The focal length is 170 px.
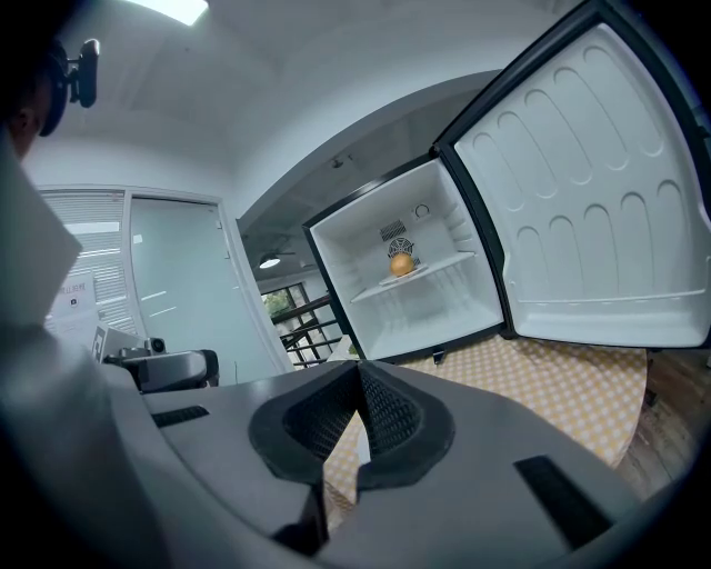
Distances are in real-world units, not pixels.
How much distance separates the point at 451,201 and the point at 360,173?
317.1 centimetres

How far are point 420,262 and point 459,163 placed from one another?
35.6 centimetres

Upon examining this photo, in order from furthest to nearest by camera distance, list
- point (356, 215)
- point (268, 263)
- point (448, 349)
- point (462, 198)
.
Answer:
point (268, 263) → point (356, 215) → point (448, 349) → point (462, 198)

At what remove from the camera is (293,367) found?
5.235 feet

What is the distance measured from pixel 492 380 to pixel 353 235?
59.9 cm

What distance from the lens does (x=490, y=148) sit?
192 millimetres

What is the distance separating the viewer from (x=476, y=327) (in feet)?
1.222

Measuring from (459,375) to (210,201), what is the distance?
221.9cm

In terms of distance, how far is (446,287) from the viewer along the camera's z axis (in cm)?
55.9

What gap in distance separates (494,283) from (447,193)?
0.246m

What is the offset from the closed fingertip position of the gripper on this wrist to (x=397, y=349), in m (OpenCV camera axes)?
(0.122, 0.148, 0.361)

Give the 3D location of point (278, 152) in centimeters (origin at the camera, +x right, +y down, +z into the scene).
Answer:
(-77.6, -125.0, 129.9)

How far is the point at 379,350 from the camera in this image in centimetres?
49.9

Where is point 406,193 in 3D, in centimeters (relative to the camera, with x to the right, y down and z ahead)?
(13.7, -25.1, 43.9)

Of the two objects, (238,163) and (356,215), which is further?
(238,163)

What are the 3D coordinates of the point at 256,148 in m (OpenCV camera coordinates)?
(-1.124, -1.466, 1.382)

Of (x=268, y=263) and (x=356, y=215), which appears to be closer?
(x=356, y=215)

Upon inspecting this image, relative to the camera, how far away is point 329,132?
1107 millimetres

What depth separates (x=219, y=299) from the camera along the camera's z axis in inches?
47.84

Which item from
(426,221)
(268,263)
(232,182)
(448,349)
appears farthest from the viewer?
(268,263)

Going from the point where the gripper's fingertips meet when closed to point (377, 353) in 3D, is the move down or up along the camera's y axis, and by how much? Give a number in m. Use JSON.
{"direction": "down", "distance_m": 0.167}

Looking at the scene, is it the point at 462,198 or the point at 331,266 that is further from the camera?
the point at 331,266

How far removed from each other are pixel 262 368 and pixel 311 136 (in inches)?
85.71

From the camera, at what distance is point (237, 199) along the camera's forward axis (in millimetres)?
1545

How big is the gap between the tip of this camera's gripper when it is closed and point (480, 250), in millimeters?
380

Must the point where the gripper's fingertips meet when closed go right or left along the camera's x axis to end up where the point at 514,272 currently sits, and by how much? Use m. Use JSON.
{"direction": "right", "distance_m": 0.290}

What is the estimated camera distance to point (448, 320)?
482 millimetres
